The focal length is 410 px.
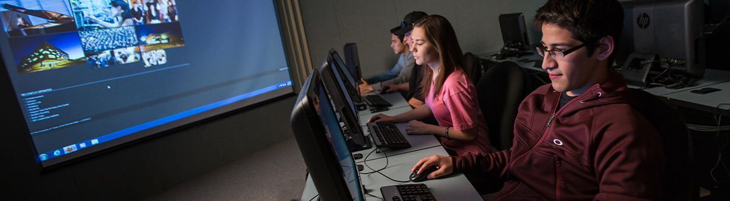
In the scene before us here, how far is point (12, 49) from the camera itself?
2729 millimetres

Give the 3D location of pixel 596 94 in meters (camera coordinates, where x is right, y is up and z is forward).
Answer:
(0.62, 0.02, 1.09)

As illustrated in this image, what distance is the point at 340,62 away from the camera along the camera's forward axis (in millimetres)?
2910

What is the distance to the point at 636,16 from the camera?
2.40 metres

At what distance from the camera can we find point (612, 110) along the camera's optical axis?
3.41ft

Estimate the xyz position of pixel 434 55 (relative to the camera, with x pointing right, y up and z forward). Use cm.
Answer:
(36, 24, 214)

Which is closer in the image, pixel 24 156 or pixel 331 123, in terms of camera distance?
pixel 331 123

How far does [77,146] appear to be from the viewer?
302cm

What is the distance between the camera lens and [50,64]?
284 cm

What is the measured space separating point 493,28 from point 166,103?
393cm

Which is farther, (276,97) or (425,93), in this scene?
(276,97)

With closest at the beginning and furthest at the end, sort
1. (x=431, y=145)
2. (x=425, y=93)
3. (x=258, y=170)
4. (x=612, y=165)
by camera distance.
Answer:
(x=612, y=165), (x=431, y=145), (x=425, y=93), (x=258, y=170)

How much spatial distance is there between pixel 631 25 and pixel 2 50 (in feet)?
13.1

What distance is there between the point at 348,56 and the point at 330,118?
109 inches

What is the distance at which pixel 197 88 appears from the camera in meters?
3.72

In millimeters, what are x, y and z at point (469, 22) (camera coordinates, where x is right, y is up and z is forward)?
(1327, 994, 5227)

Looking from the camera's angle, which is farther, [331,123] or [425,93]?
[425,93]

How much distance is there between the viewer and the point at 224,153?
393 cm

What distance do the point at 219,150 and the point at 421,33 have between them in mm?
2574

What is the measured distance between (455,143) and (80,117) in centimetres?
273

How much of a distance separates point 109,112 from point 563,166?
3.21m

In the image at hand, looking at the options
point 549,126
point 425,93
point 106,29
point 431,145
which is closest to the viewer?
point 549,126

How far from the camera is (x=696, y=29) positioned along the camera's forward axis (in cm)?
210
